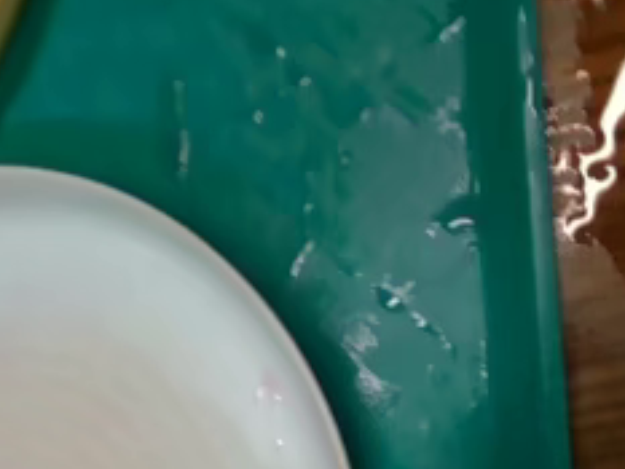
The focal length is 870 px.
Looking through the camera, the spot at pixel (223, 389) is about 209 millimetres away.
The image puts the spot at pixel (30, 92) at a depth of 234 millimetres.
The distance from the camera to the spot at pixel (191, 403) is 211 millimetres.
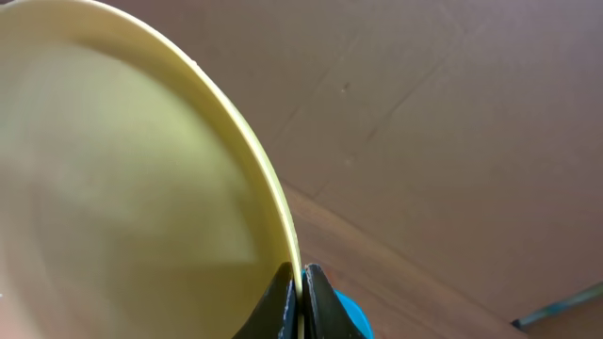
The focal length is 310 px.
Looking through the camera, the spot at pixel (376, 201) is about 631 millimetres away.
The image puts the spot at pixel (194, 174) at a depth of 110 millimetres.
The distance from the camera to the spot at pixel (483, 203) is 605 millimetres.
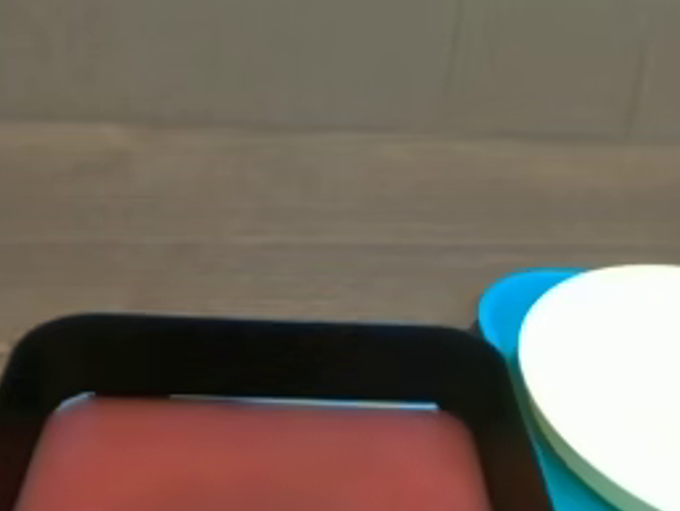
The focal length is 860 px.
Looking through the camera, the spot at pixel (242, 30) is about 556 millimetres away.
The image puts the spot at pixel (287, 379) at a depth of 354 millimetres.
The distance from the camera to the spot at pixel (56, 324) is 336 millimetres.
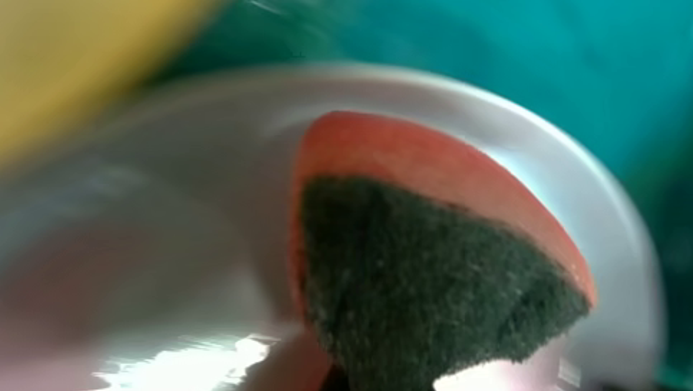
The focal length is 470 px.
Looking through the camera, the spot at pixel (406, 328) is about 76 millimetres away.
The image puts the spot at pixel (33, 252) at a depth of 91 millimetres.
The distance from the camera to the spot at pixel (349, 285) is 78 millimetres.
